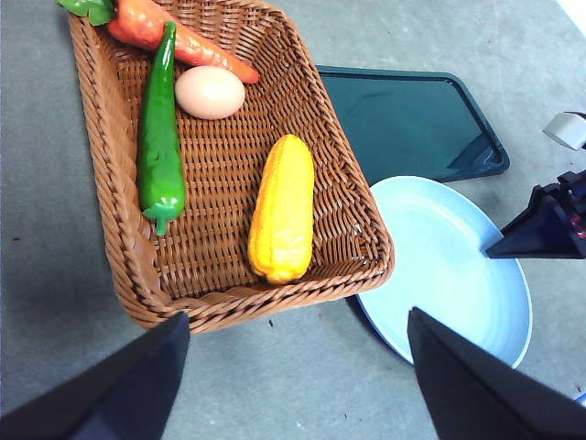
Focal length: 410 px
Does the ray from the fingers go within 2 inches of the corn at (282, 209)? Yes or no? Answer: yes
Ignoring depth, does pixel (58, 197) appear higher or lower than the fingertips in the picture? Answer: higher
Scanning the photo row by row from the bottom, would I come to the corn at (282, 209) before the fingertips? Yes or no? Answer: no
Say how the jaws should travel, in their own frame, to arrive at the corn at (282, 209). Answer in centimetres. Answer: left 1 centimetre, then down 3 centimetres, then forward 19 centimetres
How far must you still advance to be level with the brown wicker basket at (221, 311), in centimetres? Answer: about 11 centimetres
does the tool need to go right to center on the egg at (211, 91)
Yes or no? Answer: no
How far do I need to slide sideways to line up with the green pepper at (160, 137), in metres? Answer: left 0.11 metres
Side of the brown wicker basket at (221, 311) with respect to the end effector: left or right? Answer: left
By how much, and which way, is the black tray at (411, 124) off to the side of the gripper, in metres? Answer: right 0.14 metres
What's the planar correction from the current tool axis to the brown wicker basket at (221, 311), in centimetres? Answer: left 5 centimetres, then down 6 centimetres
